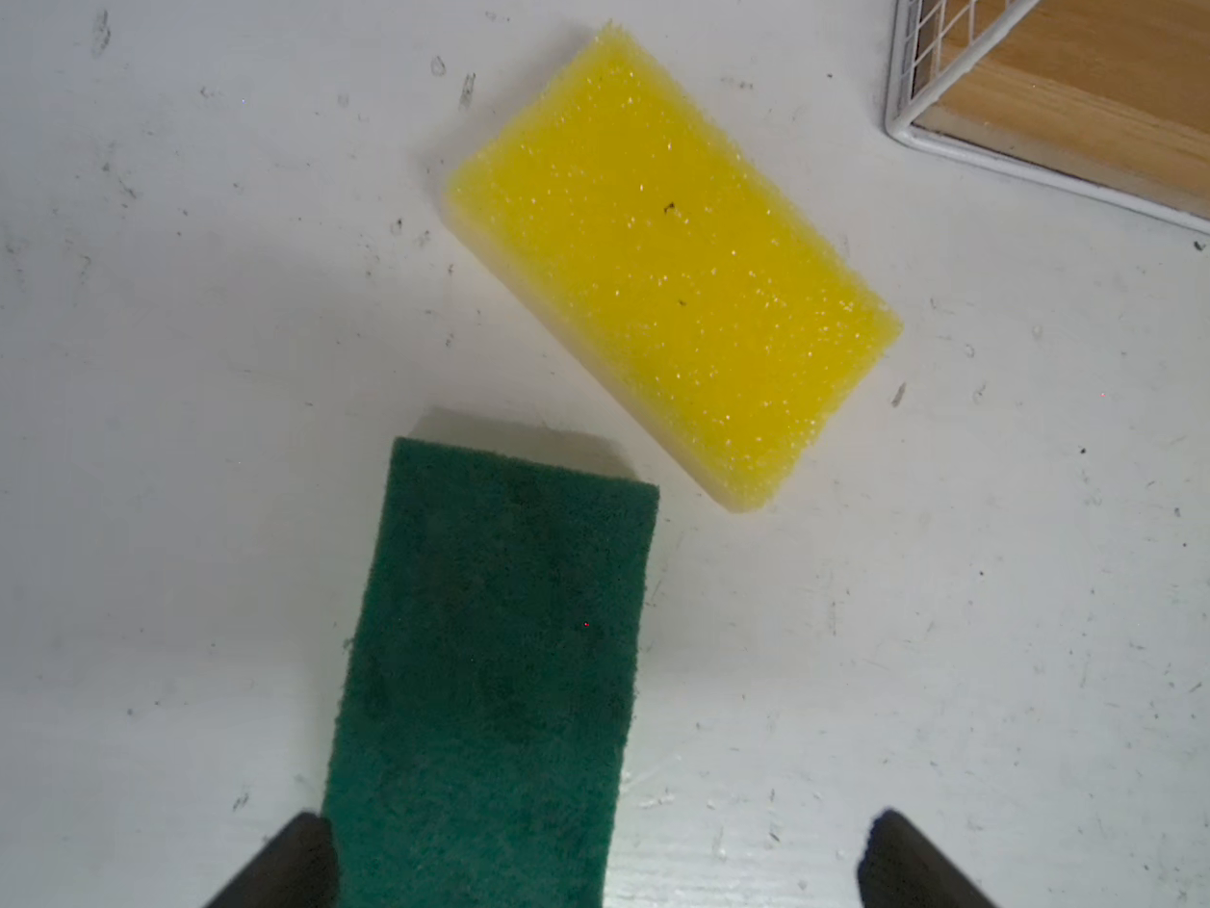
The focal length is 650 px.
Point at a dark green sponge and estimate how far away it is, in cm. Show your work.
Position in the image: (488, 709)
Endpoints: (341, 700), (625, 741)
Apparent size = √((625 - 341)² + (741 - 700)²) = 287 px
Physical size ≈ 6.8 cm
Depth = focal length × physical size / apparent size = 650 × 6.8 / 287 = 15.4 cm
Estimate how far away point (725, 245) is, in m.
0.177
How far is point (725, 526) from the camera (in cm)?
19.2
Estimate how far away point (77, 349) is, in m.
0.169
